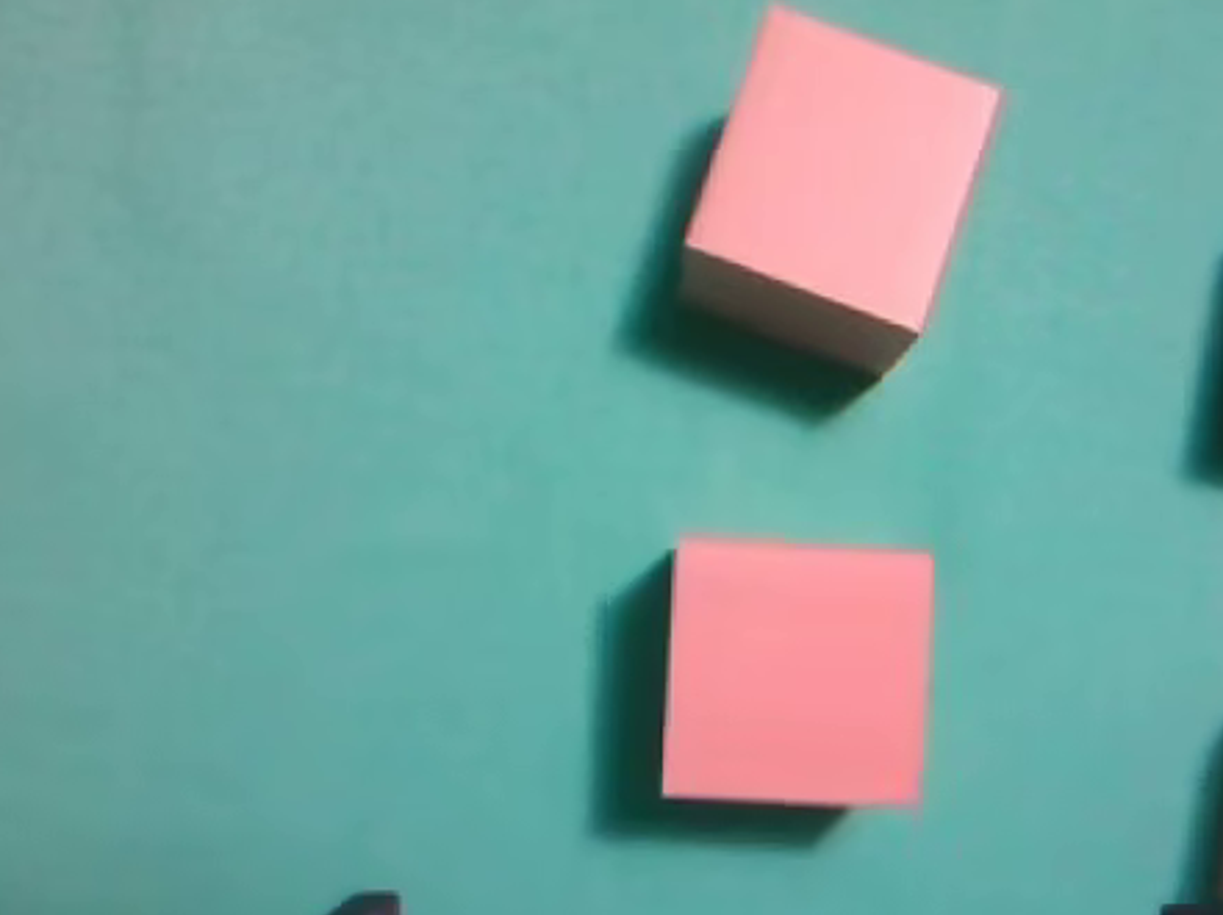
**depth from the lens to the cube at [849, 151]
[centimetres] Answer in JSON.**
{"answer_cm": 16.4}

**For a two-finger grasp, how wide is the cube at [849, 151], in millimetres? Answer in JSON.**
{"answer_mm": 30}

